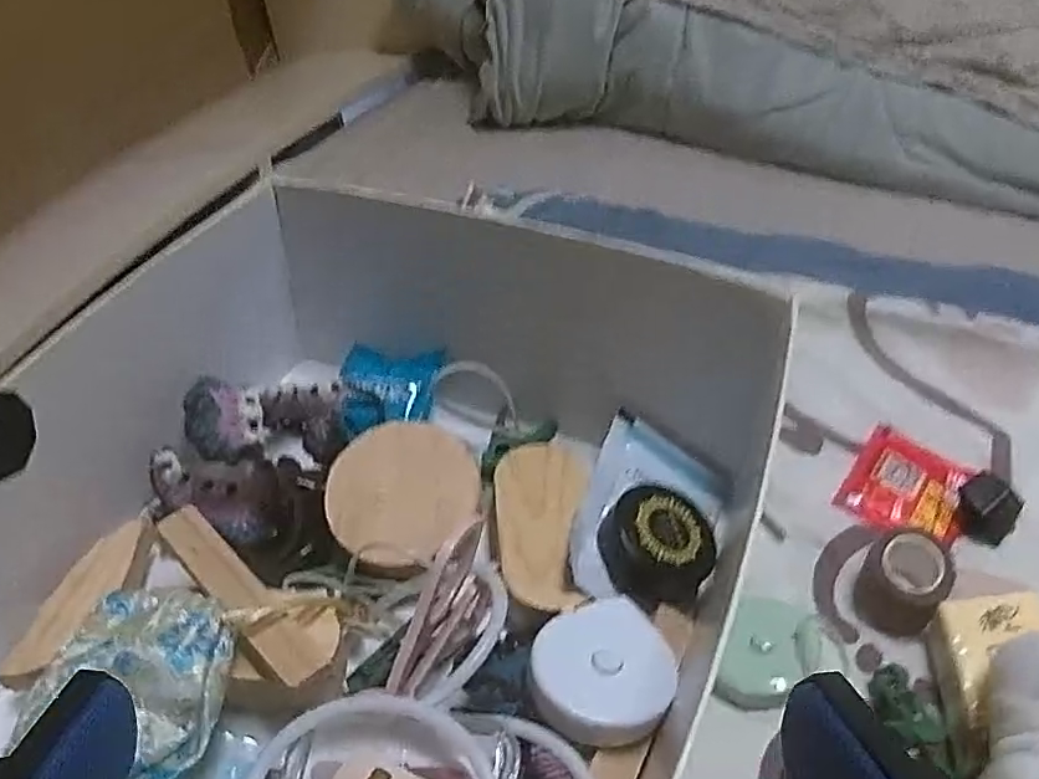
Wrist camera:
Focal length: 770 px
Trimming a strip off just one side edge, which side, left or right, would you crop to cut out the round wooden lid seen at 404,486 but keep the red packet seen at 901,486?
left
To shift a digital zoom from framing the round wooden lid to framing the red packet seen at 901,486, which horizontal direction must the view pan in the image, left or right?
right
